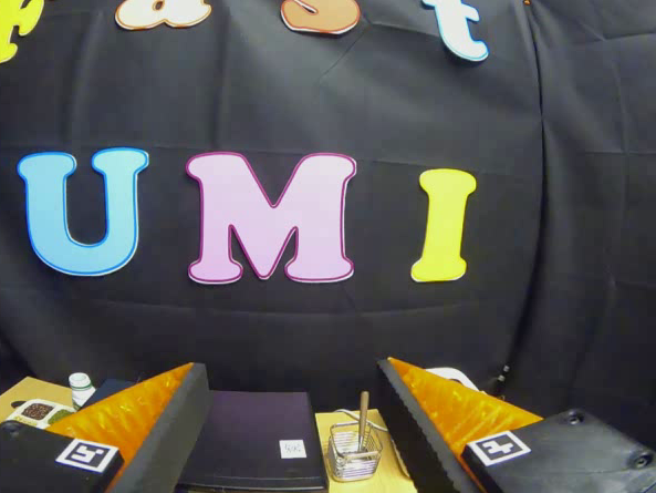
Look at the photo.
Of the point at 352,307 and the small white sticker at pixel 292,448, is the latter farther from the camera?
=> No
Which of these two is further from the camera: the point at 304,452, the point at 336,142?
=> The point at 336,142
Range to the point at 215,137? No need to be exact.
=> Roughly 72 cm
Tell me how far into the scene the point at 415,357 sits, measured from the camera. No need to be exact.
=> Roughly 93 cm
